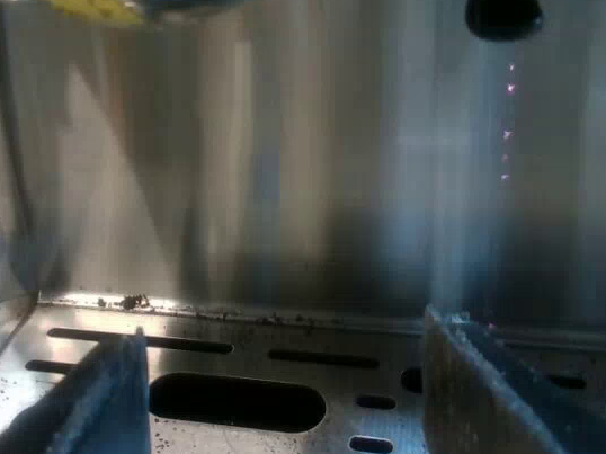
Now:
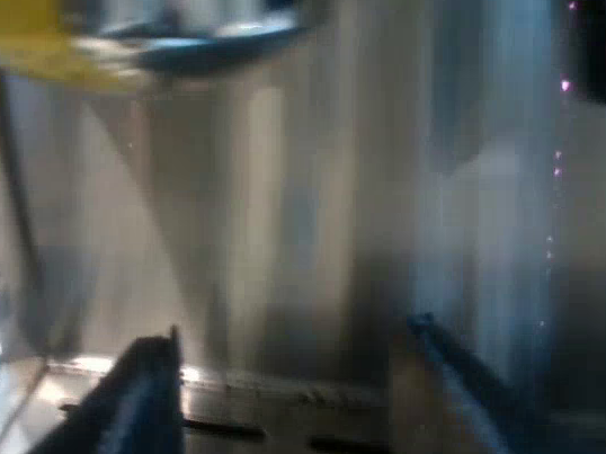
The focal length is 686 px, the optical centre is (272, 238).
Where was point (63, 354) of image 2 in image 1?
[52, 289]
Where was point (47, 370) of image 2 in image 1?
[37, 306]
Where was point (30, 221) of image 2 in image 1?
[24, 169]
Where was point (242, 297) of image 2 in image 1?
[211, 238]
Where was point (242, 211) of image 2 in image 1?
[212, 160]
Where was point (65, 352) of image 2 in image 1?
[54, 286]
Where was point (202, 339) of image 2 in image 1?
[175, 276]
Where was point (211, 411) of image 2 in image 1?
[183, 338]
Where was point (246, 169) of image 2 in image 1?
[215, 122]
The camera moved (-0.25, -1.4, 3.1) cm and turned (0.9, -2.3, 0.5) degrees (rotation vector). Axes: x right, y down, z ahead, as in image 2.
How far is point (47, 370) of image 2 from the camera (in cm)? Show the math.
Same point in image 1: (37, 306)
Lens distortion: small
With the camera's turn undone = (37, 306) rotated by (-0.9, 2.3, -0.5) degrees = (68, 318)
Disparity in y = 318 − 370 = -52 px
Pixels from centre = 318 − 238 = 80 px
Depth = (focal length × move down − pixels from centre × move ahead) / disparity = (686 × (-1.4) − 80 × 3.1) / (-52) = (-960.4 − 248) / (-52) = -1208.4 / (-52) = 23.2 cm
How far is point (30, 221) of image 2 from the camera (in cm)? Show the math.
Same point in image 1: (24, 169)
Lens distortion: small
With the camera's turn undone = (24, 169) rotated by (-0.9, 2.3, -0.5) degrees = (55, 183)
Disparity in y = 183 − 221 = -38 px
Pixels from centre = 183 − 238 = -55 px
Depth = (focal length × move down − pixels from centre × move ahead) / disparity = (686 × (-1.4) − (-55) × 3.1) / (-38) = (-960.4 − (-170.5)) / (-38) = -789.9 / (-38) = 20.8 cm
